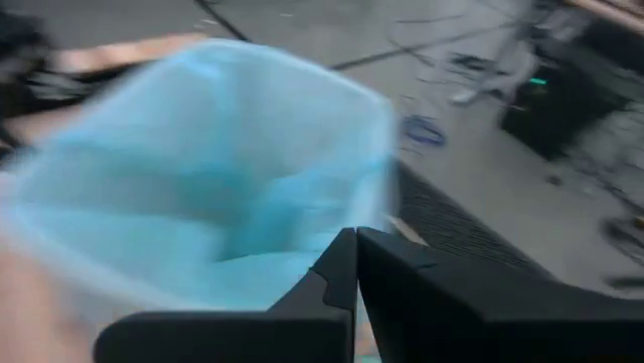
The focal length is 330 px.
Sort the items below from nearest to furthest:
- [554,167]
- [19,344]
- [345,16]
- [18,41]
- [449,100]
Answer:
[18,41]
[19,344]
[554,167]
[449,100]
[345,16]

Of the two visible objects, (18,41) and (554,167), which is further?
(554,167)

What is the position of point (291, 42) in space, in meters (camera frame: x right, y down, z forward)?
(-0.259, -1.118, 2.579)

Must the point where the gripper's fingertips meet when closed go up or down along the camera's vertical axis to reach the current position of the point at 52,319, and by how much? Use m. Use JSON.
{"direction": "down", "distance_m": 0.138}

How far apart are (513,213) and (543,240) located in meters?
0.197

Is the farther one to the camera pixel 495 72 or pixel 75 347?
pixel 495 72

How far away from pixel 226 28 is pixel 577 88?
244.8 centimetres

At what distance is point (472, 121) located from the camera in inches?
92.60

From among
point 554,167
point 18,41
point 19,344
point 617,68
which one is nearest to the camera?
point 18,41

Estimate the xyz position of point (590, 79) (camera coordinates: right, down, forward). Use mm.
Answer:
(1568, -614, 1895)

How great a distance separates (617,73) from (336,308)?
2.617m

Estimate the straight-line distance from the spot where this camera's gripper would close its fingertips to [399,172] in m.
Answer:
0.870

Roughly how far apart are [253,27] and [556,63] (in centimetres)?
218.0

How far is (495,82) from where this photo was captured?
9.091 ft

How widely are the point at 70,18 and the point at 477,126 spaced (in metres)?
2.910

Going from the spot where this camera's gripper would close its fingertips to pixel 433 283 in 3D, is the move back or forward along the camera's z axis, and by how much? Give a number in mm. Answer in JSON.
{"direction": "back", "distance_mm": 52}

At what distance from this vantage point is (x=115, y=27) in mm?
2218

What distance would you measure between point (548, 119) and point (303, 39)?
1893 mm

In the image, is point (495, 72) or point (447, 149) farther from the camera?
point (495, 72)

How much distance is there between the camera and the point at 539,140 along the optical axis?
2197 millimetres

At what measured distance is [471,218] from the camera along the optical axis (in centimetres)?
89.3

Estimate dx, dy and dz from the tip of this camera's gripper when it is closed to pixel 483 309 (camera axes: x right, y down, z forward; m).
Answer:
(0.012, -0.001, -0.064)

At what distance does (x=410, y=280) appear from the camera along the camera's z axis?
0.070 meters

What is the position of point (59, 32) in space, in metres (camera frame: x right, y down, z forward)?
(-1.686, -0.961, 2.056)

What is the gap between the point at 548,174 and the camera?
2.114 metres

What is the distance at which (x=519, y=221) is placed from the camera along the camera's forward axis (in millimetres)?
1773

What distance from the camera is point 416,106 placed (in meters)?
2.330
